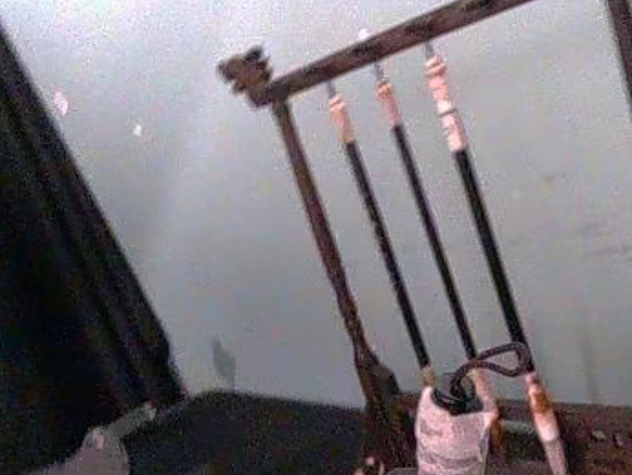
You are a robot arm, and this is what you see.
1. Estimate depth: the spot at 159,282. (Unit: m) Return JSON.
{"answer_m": 1.065}
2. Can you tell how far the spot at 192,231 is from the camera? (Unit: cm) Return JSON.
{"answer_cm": 93.2}
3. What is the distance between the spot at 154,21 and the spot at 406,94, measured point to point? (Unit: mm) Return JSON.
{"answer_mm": 360}
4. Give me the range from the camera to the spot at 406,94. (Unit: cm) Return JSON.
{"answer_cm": 56.9}
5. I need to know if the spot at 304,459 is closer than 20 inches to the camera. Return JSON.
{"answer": false}
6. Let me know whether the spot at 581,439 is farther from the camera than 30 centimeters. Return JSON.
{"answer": true}
